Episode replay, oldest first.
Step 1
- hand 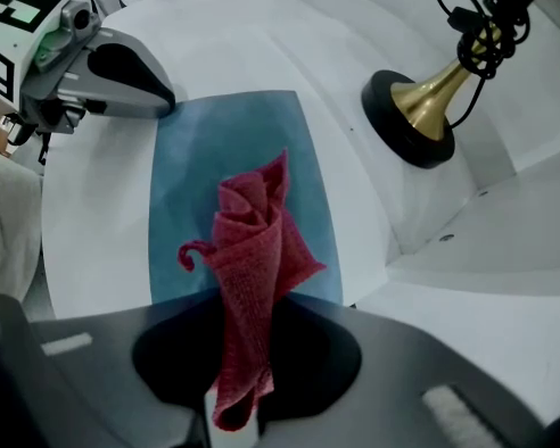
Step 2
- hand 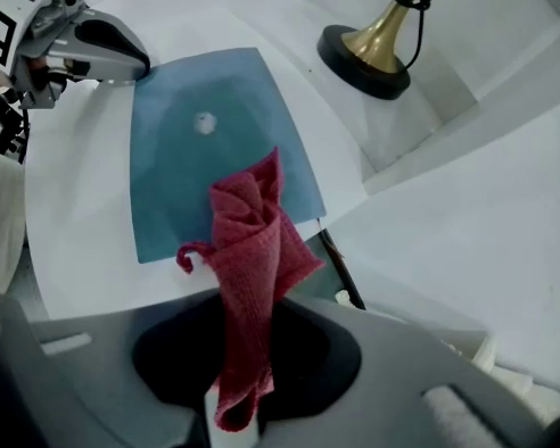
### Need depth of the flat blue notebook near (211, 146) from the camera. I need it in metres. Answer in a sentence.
Its depth is about 0.122 m.

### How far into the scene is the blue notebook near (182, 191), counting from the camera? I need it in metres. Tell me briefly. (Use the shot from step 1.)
About 0.124 m from the camera.

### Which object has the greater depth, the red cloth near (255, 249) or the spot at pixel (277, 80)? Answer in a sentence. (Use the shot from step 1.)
That would be the spot at pixel (277, 80).

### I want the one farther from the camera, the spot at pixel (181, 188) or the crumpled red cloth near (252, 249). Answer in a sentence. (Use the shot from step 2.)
I'd go with the spot at pixel (181, 188).

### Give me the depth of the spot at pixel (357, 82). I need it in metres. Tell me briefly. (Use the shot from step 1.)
Somewhere near 0.169 m.

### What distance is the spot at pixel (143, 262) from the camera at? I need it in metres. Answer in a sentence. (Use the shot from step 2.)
I'd say 0.102 m.

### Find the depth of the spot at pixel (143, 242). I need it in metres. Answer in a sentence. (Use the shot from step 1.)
I'd say 0.116 m.

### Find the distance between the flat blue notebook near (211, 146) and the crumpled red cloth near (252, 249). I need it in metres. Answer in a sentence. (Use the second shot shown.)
That's roughly 0.097 m.

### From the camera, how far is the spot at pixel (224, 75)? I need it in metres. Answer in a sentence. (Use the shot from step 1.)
It's roughly 0.154 m from the lens.

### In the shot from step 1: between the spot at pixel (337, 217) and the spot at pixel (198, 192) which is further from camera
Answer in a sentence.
The more distant is the spot at pixel (337, 217).

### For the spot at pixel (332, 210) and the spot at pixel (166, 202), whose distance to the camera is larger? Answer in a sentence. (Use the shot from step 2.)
The spot at pixel (332, 210) sits farther back.

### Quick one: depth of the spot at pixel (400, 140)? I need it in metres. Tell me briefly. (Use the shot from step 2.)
Roughly 0.160 m from the viewpoint.

